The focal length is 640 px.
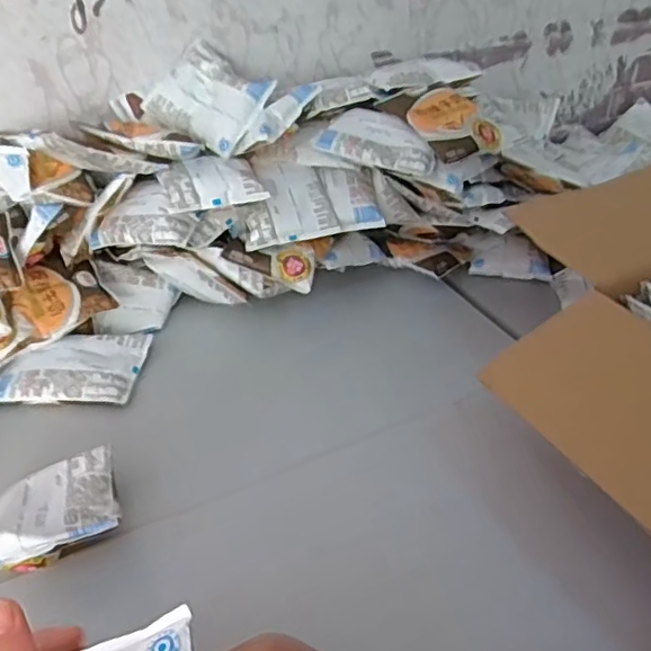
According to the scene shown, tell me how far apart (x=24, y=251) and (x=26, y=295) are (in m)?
0.044

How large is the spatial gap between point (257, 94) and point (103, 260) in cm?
23.9

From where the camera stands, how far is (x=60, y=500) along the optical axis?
47.1cm

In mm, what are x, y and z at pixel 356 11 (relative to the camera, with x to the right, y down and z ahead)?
(40, -377, 788)

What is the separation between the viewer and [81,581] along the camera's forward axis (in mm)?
443

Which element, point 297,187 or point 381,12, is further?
point 381,12

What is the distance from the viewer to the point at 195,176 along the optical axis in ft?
2.091

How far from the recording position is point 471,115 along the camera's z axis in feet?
2.227

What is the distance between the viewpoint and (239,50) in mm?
751

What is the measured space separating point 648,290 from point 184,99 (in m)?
0.508

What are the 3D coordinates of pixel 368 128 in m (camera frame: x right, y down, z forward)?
(0.048, -0.209, 0.690)

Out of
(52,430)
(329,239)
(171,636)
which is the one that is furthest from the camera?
(329,239)

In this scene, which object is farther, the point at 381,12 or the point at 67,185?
the point at 381,12

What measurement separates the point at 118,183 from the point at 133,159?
3.5cm

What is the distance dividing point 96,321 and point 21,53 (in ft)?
0.879

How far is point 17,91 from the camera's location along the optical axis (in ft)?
2.215

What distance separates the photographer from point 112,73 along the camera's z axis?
27.99 inches

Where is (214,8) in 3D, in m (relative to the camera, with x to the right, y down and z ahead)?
(-0.117, -0.341, 0.718)

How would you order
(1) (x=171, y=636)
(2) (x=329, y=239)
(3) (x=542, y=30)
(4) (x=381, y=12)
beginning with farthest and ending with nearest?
(3) (x=542, y=30) → (4) (x=381, y=12) → (2) (x=329, y=239) → (1) (x=171, y=636)

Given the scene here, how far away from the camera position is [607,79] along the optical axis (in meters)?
1.012

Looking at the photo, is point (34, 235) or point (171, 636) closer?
point (171, 636)

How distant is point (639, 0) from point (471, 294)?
1.980 feet

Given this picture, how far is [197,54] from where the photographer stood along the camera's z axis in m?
0.714
